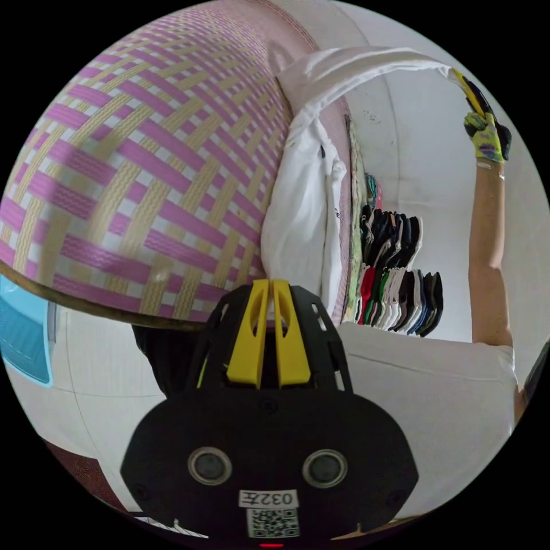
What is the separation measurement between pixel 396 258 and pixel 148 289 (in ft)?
4.822

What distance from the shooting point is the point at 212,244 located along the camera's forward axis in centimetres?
17.9

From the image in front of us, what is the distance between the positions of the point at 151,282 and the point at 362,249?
4.284 ft

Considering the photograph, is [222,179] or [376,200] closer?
[222,179]

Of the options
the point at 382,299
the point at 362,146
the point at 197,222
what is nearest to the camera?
the point at 197,222

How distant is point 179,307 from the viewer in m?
0.152

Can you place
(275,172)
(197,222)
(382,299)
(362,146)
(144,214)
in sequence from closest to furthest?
(144,214)
(197,222)
(275,172)
(382,299)
(362,146)

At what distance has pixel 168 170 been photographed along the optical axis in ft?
0.387

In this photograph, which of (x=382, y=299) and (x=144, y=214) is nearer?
(x=144, y=214)

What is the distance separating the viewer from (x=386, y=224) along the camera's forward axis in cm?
95.6

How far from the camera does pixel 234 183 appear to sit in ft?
0.622

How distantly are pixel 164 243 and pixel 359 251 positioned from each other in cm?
109.9

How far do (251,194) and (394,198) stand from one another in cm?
298.0

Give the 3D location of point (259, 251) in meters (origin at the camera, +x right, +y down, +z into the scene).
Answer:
(-0.026, -0.044, 0.248)

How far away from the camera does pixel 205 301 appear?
179 millimetres

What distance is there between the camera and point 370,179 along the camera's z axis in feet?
5.836

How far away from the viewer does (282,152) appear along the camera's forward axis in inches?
10.75

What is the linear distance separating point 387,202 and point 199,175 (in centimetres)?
306.7

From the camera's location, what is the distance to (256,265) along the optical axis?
0.245 m

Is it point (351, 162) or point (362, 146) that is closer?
point (351, 162)

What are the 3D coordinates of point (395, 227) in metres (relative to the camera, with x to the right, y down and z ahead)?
(0.871, -0.378, 0.947)

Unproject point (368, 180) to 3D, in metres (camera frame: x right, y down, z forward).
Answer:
(1.265, -1.357, 1.753)

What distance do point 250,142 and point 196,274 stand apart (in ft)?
0.720
